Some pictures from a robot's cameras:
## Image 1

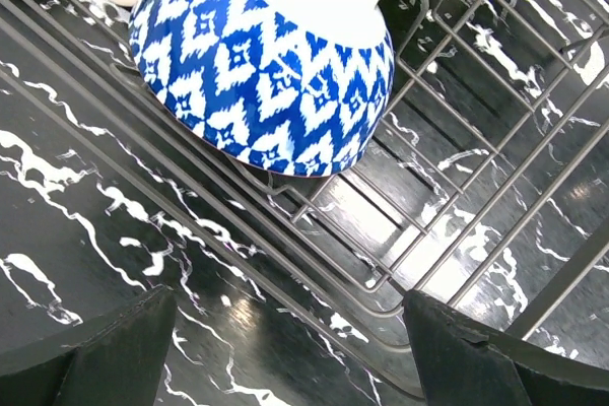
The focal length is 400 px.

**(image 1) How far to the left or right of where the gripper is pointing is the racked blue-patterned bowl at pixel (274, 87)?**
0.6 cm to the left, roughly.

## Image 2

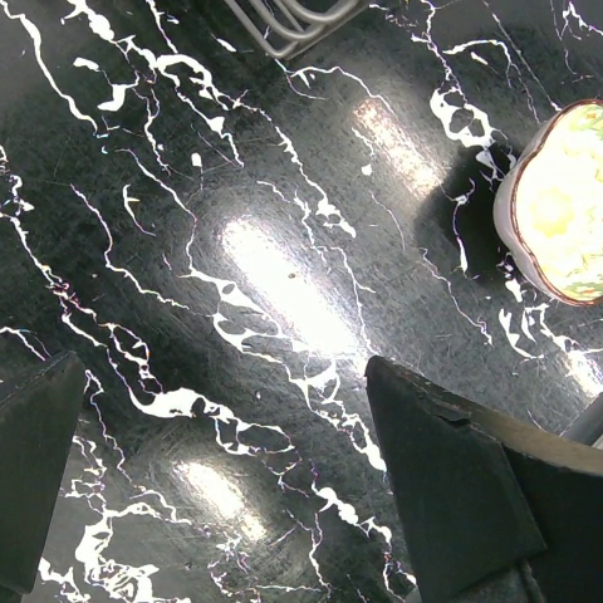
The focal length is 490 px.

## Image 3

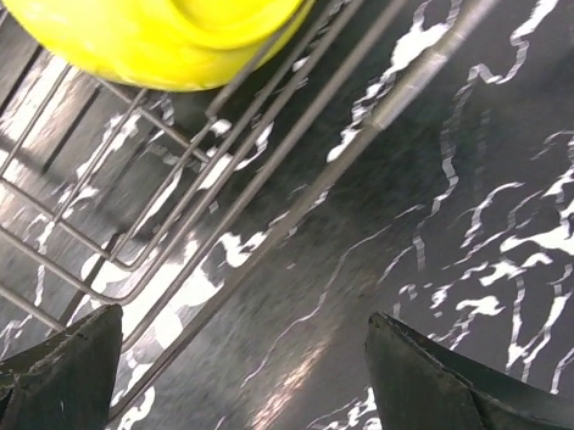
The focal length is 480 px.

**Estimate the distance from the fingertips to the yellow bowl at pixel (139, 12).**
approx 9.1 cm

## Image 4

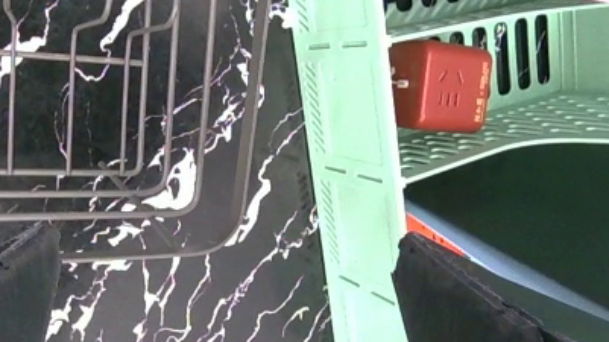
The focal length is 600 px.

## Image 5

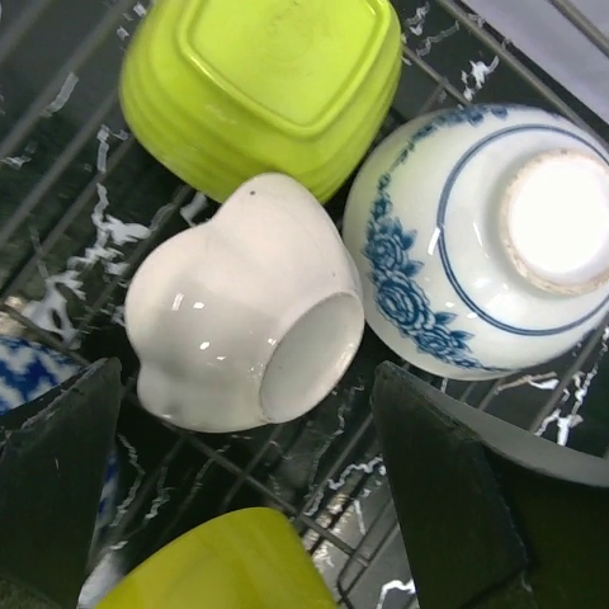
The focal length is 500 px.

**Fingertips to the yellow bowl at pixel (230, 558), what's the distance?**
Approximately 5.4 cm.

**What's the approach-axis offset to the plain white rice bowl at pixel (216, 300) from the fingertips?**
Looks like 1.6 cm.

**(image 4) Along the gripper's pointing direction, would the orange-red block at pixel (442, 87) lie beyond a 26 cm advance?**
Nope.

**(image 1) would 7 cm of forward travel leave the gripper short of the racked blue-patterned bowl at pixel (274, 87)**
Nope.

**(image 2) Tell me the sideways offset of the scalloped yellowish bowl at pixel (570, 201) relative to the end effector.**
My estimate is 19.0 cm to the right.

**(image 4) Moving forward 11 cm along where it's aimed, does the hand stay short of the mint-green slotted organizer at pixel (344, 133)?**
Yep.

